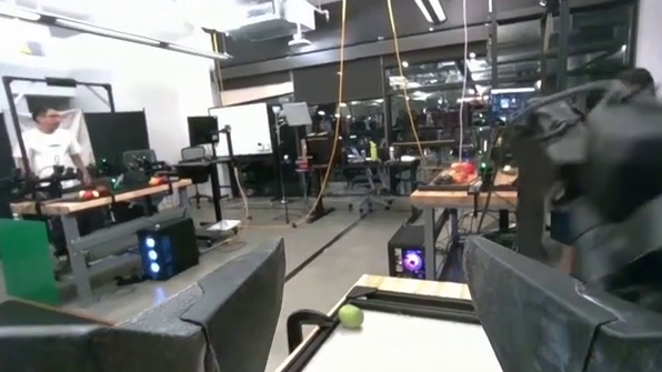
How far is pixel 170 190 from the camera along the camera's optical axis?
136.33 inches

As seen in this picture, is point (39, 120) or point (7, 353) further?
point (39, 120)

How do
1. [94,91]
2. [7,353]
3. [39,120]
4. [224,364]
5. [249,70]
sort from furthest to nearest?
[249,70]
[94,91]
[39,120]
[224,364]
[7,353]

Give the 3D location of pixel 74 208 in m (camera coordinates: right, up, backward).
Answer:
(-1.887, -0.165, -2.679)

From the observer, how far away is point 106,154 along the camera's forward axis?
380.3cm

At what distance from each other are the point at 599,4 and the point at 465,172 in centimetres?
348.9

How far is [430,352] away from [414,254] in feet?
5.585

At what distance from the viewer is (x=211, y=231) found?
4.023m

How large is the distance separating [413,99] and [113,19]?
11.570 feet

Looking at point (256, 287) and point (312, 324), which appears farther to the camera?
point (312, 324)

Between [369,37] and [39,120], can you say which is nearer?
[39,120]

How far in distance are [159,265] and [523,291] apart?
3559 millimetres

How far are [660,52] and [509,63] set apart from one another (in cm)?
153.9

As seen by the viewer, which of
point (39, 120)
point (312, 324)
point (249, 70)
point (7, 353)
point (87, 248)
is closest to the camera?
point (7, 353)

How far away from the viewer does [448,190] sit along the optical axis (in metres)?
2.104

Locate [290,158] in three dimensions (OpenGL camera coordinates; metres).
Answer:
(-0.532, 0.365, -4.792)

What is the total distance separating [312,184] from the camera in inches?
193.51

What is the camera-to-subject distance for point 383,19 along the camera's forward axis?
4729 millimetres

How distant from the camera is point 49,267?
2797mm

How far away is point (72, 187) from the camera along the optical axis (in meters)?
3.020

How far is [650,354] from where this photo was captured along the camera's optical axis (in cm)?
4.8

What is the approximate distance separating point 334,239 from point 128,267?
2.028 m

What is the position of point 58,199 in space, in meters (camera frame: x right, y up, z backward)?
(-2.166, -0.107, -2.890)
